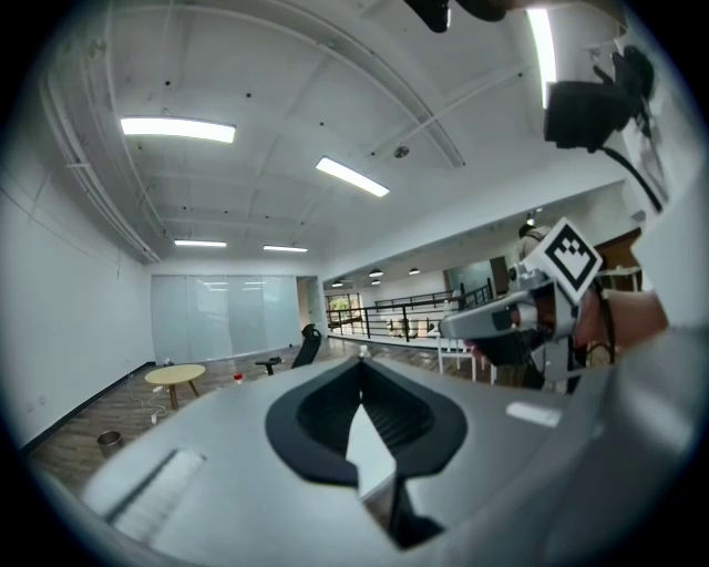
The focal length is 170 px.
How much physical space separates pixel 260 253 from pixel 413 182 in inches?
181.62

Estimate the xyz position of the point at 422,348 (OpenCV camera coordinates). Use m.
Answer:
(1.399, 1.426, 3.149)

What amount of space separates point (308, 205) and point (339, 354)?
3.616 m

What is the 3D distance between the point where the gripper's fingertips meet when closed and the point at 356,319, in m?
4.973

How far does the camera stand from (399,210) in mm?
3563

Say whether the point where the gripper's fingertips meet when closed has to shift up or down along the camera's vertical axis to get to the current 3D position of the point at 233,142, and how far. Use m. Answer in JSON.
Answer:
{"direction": "up", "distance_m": 2.063}

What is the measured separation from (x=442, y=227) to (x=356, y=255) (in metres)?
2.403

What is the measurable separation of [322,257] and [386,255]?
278.1cm

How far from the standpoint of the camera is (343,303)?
17.439ft

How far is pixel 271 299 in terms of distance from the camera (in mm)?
4714

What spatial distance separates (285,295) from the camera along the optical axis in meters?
5.013

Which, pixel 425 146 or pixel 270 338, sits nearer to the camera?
pixel 425 146

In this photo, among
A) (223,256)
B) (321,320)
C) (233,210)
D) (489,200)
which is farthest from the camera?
(321,320)

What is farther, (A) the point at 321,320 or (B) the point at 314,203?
(A) the point at 321,320

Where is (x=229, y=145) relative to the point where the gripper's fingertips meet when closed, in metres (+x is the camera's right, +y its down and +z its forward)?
(-1.864, -2.048, 1.619)

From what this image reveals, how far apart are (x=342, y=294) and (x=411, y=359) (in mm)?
3172

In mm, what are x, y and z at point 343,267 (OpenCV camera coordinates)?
(-319, -355, 4996)

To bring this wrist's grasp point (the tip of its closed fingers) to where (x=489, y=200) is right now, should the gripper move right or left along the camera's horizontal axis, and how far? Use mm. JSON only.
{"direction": "right", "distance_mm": 2261}

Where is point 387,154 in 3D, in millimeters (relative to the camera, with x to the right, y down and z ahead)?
(537, -2060, 2350)

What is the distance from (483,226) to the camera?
2.361 meters

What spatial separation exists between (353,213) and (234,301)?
414.6 cm

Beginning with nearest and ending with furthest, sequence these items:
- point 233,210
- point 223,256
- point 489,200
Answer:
point 489,200 < point 233,210 < point 223,256

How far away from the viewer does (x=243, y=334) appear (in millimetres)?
3985

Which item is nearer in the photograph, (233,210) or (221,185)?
(221,185)

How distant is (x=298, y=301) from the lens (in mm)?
5488

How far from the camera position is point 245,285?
14.061ft

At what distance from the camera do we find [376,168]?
2.785 m
